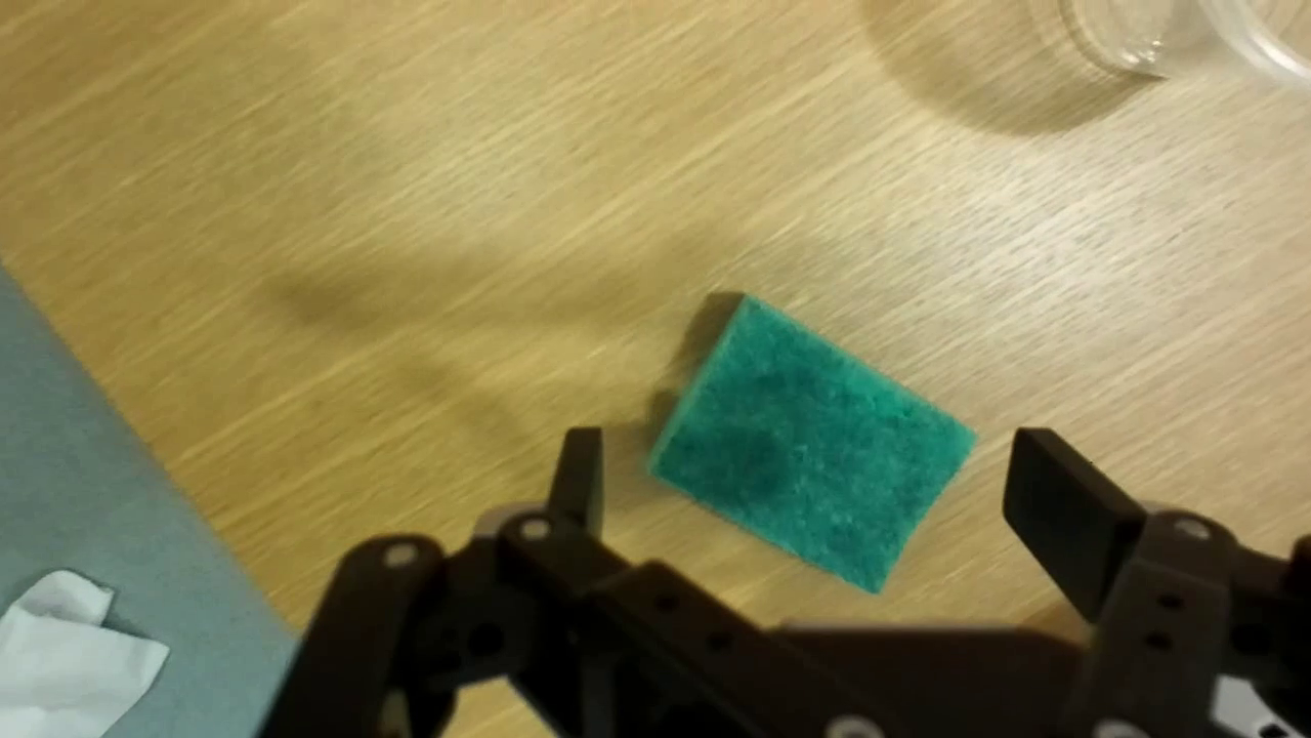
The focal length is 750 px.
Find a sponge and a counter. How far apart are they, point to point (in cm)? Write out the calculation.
Sponge: pixel (814, 447), depth ~ 22.7 cm
Counter: pixel (430, 155), depth ~ 22.2 cm
Gap in the image plane ~ 14.4 cm
Depth gap = 22.7 - 22.2 = 0.5 cm
Distance = sqrt(gap in the image plane**2 + depth gap**2) = sqrt(14.4**2 + 0.5**2) = 14.4 cm
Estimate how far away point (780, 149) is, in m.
0.226
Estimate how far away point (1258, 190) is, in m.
0.234
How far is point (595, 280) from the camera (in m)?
0.231
